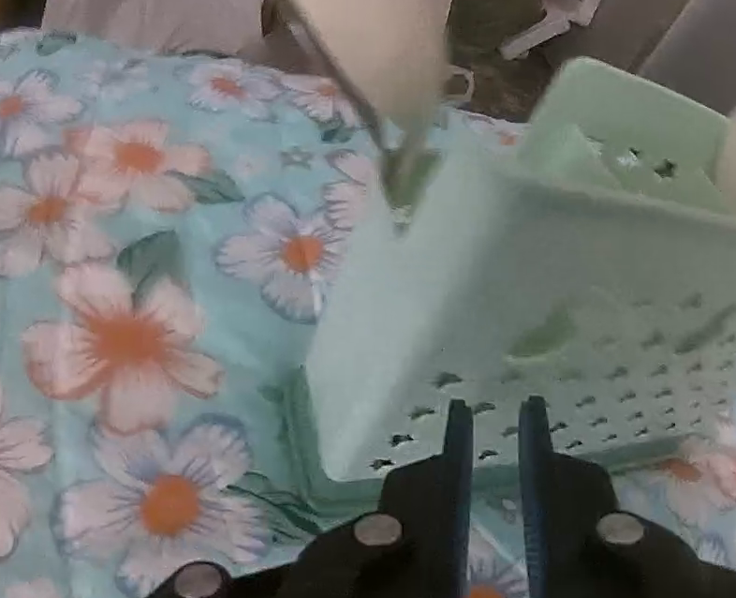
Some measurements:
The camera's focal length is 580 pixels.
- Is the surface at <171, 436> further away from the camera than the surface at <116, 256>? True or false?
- False
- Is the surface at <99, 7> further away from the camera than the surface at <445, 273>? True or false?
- True
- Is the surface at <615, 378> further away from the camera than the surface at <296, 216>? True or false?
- False
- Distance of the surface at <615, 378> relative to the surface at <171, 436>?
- About 13.5 cm
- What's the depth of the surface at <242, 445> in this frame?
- About 18.1 cm
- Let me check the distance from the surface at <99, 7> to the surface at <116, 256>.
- About 106.8 cm
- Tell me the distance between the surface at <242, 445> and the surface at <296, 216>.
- About 11.3 cm
